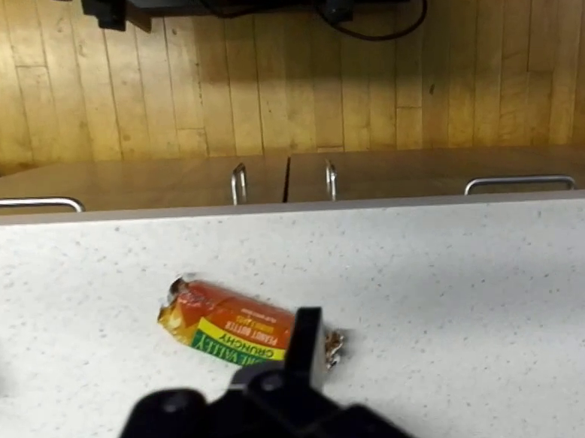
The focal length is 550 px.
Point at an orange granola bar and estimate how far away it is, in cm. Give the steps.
Position in the image: (231, 320)
Edge pixels: (214, 355), (236, 294)
Apparent size = sqrt((236 - 214)^2 + (355 - 294)^2) = 65 px
Physical size: about 4.2 cm
Depth = focal length * physical size / apparent size = 550 * 4.2 / 65 = 35.5 cm
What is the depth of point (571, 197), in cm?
38.8
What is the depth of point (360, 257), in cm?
37.7
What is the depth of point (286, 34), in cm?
113.4
